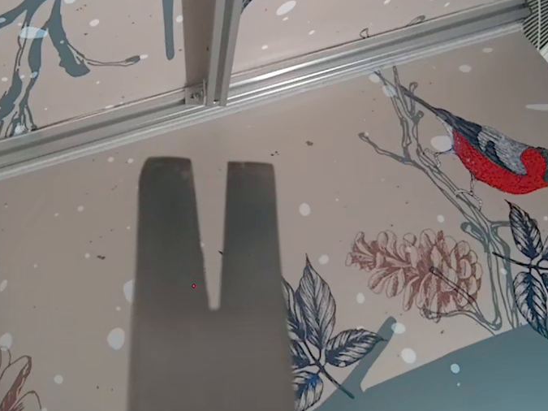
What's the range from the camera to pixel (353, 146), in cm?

82.0 cm

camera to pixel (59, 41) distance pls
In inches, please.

23.3 in

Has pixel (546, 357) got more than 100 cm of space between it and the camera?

no

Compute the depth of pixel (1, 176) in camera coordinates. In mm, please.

739 mm

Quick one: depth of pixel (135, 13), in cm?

60.3 cm

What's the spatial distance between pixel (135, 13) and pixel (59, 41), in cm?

9.3 cm

